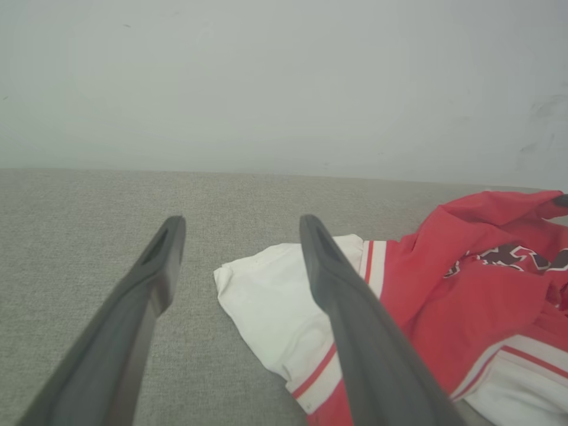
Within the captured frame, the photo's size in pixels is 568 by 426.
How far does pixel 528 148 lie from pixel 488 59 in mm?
271

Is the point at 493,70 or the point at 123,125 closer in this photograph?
the point at 123,125

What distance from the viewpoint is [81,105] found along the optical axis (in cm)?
44.0

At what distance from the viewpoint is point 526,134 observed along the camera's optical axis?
67.6 cm

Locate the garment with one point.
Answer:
[467, 307]

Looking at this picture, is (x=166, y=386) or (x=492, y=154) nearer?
(x=166, y=386)

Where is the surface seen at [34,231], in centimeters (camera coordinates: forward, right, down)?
(23.8, -22.9, 1.8)

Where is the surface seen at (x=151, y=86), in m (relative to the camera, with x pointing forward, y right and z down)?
(0.449, -0.218, -0.210)

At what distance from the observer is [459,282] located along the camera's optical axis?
216 mm

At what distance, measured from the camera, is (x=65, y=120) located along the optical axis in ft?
1.463

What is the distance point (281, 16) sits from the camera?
438 mm

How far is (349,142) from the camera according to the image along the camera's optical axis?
591mm

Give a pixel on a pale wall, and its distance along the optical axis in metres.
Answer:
(255,76), 0.478 metres

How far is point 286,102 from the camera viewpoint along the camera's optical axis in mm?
515

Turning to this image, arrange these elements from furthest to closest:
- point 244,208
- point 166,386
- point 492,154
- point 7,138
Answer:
1. point 492,154
2. point 7,138
3. point 244,208
4. point 166,386

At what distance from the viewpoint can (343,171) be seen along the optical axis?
2.061 feet

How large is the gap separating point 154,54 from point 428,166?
1.944 ft

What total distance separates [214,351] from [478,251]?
0.262m

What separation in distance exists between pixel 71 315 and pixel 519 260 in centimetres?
38.4
